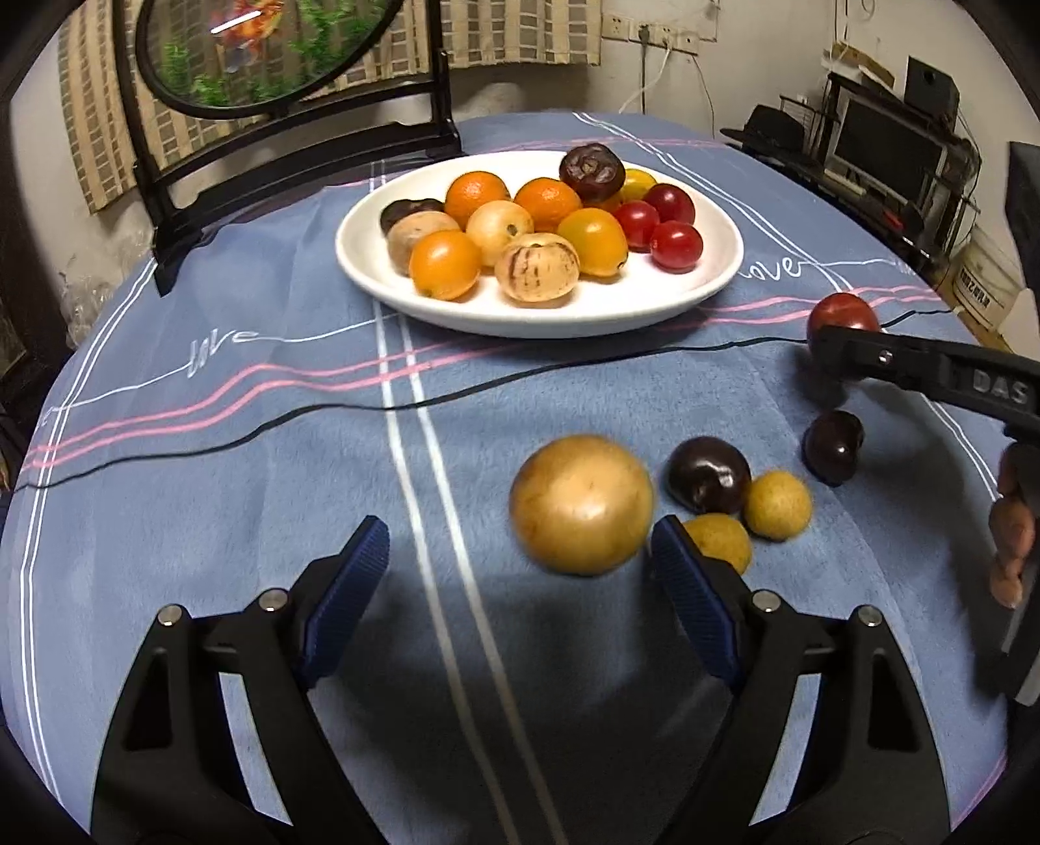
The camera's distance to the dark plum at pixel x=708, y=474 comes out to 123 mm.
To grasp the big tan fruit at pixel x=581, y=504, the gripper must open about 44 mm.
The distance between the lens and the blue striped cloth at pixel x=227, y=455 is 150 mm.
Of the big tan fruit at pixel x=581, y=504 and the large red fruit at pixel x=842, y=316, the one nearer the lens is the big tan fruit.
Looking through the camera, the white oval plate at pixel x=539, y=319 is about 148 mm away.
